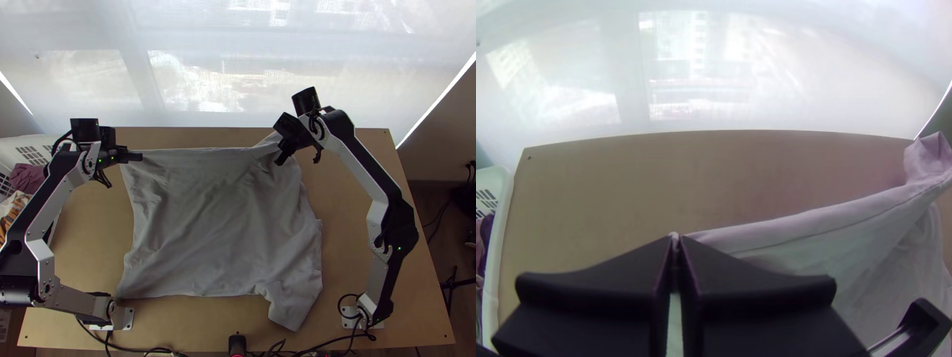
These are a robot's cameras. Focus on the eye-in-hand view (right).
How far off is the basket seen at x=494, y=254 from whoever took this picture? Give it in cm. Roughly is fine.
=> 19 centimetres
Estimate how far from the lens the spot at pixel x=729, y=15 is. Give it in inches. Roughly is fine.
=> 15 inches
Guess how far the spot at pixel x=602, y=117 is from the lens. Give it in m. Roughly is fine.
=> 0.54 metres
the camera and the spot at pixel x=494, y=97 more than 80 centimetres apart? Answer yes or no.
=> No
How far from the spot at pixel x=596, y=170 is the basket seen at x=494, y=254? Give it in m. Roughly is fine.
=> 0.21 metres
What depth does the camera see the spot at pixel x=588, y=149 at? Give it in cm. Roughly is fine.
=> 32 centimetres
